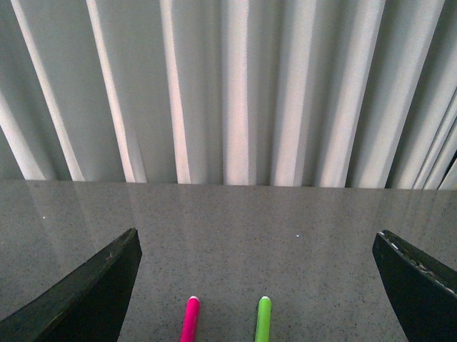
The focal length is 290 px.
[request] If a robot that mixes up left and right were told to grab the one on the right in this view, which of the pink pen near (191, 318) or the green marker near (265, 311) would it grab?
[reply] The pink pen
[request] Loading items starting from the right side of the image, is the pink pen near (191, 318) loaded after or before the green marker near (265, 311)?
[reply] After
